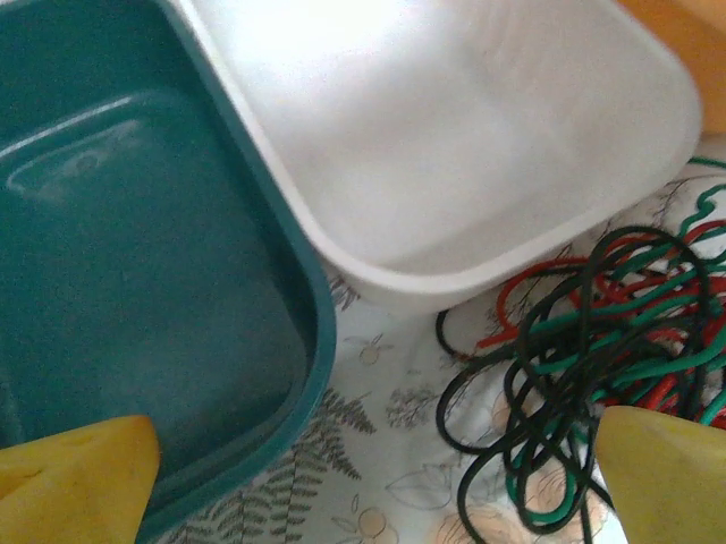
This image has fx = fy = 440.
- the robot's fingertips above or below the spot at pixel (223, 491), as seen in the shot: Above.
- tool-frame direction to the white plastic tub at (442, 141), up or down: Up.
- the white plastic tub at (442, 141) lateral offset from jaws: 3.9cm right.
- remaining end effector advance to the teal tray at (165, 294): 11.8cm.
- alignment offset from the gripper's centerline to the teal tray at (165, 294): 10.0cm left, then 3.1cm down.
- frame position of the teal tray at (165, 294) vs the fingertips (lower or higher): Higher.
